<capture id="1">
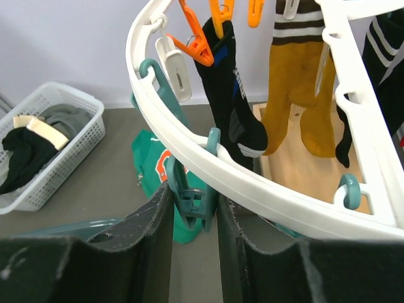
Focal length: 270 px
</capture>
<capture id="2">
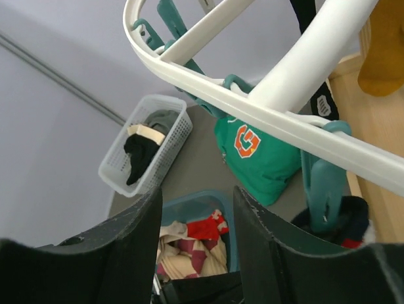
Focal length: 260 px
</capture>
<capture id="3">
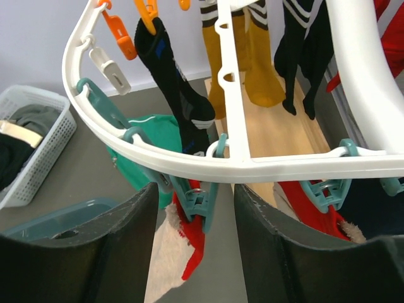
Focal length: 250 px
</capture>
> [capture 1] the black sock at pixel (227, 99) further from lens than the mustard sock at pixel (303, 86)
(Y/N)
N
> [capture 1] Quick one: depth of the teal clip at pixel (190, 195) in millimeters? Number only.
132
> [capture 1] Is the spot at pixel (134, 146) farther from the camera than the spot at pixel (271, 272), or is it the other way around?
spot at pixel (134, 146)
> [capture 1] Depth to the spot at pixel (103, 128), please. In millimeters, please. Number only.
745
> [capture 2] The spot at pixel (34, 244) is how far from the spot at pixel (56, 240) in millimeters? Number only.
69
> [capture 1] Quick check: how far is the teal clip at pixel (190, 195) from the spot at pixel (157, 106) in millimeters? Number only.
47
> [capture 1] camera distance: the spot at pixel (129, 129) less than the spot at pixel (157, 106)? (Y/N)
N
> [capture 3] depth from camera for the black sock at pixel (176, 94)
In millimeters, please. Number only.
393
